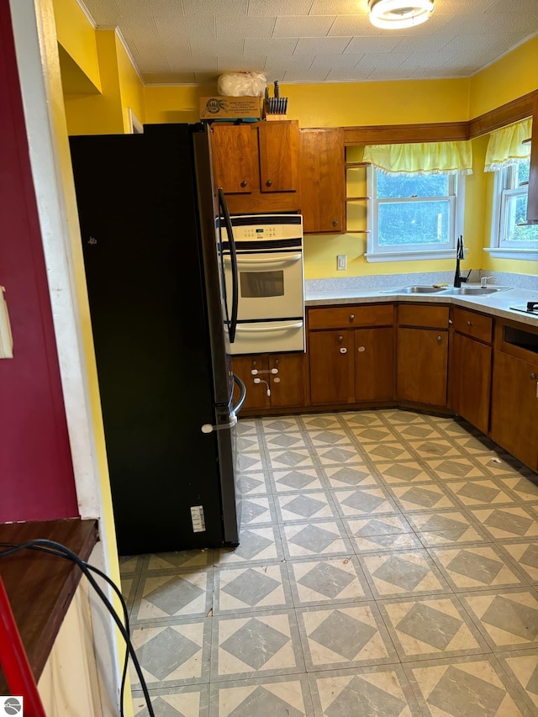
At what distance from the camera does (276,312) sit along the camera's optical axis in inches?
140

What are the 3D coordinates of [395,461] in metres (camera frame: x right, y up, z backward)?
(0.77, -0.63, -3.01)

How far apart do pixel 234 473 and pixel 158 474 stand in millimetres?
322

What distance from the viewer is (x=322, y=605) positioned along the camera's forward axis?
1.86 m

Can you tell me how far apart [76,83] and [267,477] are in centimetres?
237

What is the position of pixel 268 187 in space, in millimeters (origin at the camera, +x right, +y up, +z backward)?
(-3, 1231, -3566)

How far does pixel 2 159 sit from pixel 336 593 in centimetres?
180

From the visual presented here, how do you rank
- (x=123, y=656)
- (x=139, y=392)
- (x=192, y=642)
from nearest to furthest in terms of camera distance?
(x=123, y=656)
(x=192, y=642)
(x=139, y=392)

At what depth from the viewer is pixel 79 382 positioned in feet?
2.89

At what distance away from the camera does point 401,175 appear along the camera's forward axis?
13.2 ft

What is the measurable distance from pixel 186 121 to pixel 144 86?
379mm

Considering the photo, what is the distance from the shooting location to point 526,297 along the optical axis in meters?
3.39

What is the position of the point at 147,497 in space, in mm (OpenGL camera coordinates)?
(-517, -591, -2115)

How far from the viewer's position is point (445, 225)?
164 inches

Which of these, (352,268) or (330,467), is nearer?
(330,467)

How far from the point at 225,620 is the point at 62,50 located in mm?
2452

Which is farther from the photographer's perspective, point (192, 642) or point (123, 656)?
point (192, 642)

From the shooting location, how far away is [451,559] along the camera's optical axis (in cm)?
208

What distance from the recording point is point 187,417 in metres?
2.06

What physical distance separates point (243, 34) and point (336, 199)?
1.28m

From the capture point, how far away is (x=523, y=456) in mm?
2738

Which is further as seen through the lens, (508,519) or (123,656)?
(508,519)

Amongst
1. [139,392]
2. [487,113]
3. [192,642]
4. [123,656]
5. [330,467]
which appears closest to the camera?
[123,656]
